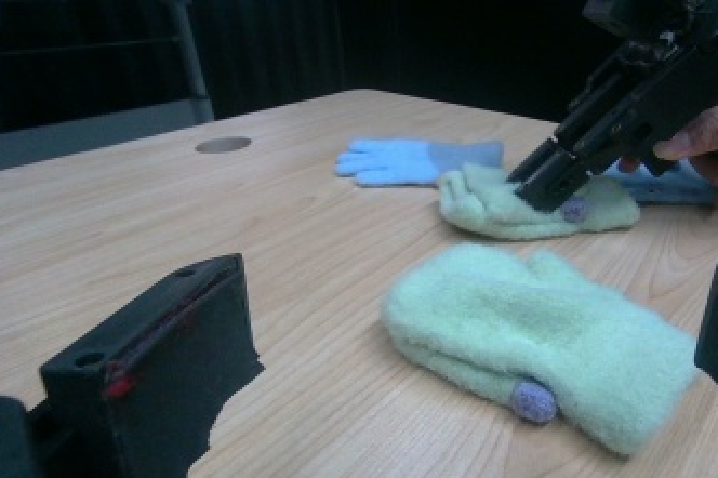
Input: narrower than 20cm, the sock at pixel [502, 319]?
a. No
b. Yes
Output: b
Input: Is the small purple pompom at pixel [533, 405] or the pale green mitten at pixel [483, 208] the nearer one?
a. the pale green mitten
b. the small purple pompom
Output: b
